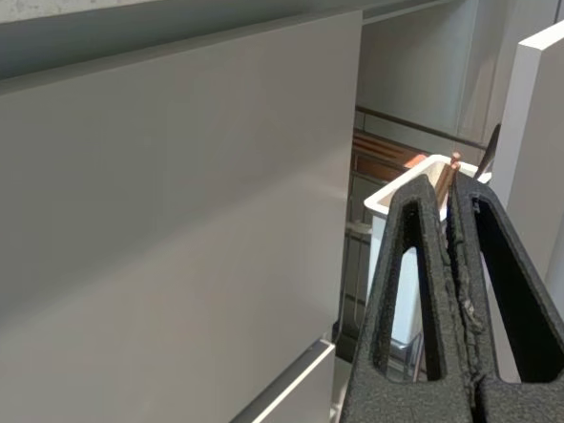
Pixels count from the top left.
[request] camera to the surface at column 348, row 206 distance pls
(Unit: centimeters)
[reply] 75.1
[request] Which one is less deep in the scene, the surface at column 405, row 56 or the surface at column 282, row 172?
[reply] surface at column 282, row 172
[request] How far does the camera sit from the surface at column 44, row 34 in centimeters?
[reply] 32.7
